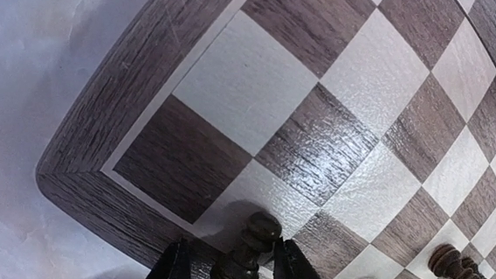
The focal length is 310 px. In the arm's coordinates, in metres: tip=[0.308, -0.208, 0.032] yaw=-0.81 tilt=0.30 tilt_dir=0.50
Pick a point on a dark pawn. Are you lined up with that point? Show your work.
Dark pawn: pixel (233, 275)
Going straight down, the gripper lands at: (231, 253)
Gap right in the image ≈ 0.000 m
Gap up in the image ≈ -0.004 m
Image right, in the arm's axes = (cos(yaw), sin(yaw)) = (cos(-0.81), sin(-0.81)) = (0.689, -0.724)
Image up, in the arm's axes = (-sin(yaw), cos(yaw)) = (0.724, 0.689)
Move = gap right × image right + gap up × image up = 0.000 × (0.689, -0.724) + (-0.004) × (0.724, 0.689) = (-0.003, -0.003) m
Goal = tip + move = (0.308, -0.208) + (-0.003, -0.003) = (0.305, -0.211) m
Distance to move = √((-0.003)² + (-0.003)²) = 0.004 m
Lined up (within 0.02 m)? 0.004 < 0.02, so yes
